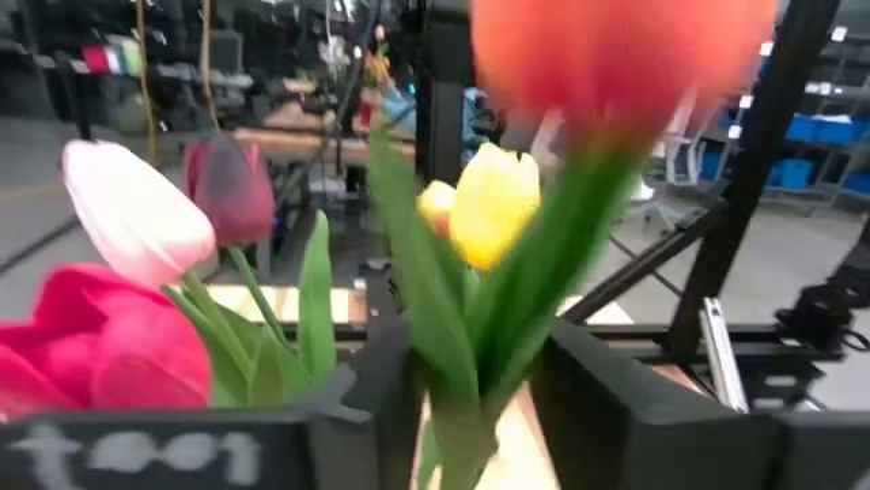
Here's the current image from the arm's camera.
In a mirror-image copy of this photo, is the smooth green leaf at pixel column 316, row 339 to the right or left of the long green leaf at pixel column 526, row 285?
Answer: Right
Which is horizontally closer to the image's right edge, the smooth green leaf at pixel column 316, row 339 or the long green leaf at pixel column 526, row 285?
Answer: The long green leaf
